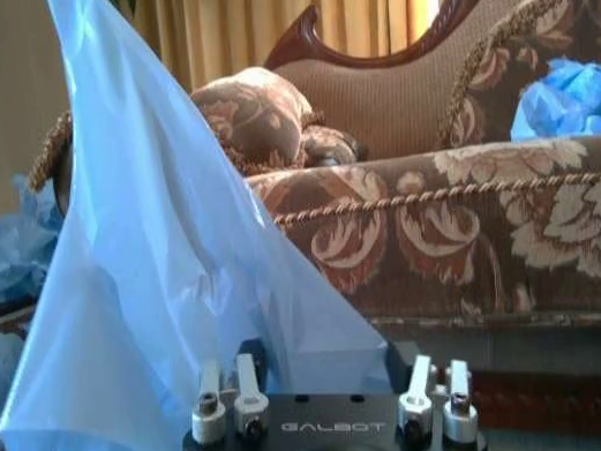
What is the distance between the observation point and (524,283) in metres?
0.59

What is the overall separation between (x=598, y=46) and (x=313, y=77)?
37.37 inches

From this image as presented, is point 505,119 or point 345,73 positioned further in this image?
point 345,73

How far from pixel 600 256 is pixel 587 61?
0.74 metres

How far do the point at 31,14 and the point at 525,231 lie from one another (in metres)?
2.51

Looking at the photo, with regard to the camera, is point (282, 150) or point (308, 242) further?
point (282, 150)

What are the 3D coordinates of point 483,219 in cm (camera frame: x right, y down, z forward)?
(29.8, -0.7, 60.7)

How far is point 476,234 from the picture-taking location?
1.998 ft

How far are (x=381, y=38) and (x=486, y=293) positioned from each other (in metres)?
1.74

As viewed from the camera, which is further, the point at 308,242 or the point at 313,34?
the point at 313,34

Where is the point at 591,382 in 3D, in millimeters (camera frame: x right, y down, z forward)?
(521, 211, 663)

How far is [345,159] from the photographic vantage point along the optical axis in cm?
125.7

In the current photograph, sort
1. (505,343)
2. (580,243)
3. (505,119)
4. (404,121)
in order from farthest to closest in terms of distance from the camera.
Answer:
(404,121) > (505,119) > (505,343) > (580,243)

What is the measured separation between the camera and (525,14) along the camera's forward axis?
3.810 feet

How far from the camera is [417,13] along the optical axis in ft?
6.56

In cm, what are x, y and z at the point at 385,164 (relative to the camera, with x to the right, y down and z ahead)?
(16.0, -8.6, 70.1)

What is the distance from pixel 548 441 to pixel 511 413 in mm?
146

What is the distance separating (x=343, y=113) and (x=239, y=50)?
1165 millimetres

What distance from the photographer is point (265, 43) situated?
2.32 meters

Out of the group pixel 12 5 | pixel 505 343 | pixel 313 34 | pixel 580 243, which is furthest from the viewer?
pixel 12 5

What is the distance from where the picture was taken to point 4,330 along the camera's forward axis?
1.16 meters

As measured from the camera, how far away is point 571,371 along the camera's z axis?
671mm

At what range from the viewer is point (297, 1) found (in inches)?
86.74
